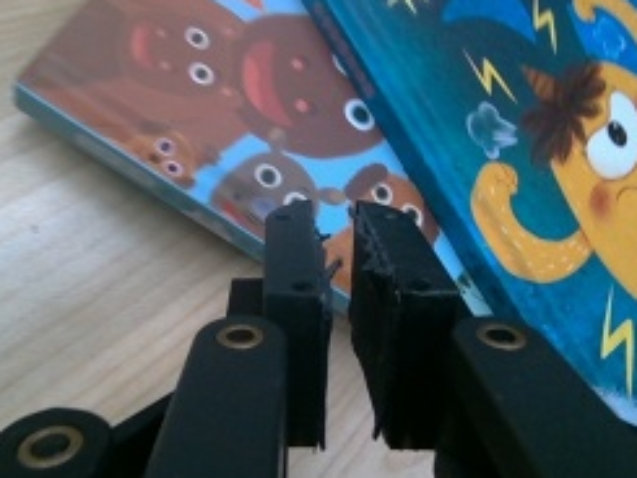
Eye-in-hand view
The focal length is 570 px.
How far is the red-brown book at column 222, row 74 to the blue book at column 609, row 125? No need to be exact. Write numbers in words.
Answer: Twelve centimetres
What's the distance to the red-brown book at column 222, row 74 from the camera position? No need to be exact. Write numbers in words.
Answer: Fourteen centimetres
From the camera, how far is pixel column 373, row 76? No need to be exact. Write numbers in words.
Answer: Fifteen centimetres
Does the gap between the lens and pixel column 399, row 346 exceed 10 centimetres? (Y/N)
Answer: N
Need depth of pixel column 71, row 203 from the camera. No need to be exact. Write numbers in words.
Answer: Thirteen centimetres
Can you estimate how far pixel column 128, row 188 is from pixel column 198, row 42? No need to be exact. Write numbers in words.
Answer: Four centimetres
